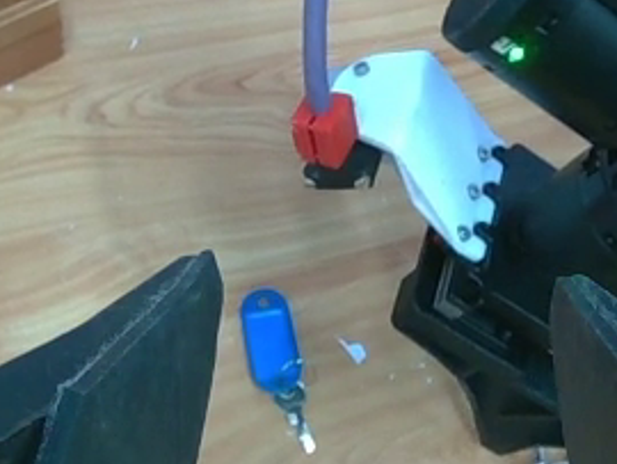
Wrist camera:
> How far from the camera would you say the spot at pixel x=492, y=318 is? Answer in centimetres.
About 30.8 centimetres.
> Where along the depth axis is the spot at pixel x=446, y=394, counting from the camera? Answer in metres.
I'd say 0.419 metres.
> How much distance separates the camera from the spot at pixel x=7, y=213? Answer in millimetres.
415 millimetres or so.
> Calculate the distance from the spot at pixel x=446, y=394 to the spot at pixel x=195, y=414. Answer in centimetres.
Roughly 29.8 centimetres.
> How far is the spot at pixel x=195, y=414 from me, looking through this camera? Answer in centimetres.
The spot at pixel x=195, y=414 sits about 13.6 centimetres away.
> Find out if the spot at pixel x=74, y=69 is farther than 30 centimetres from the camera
yes
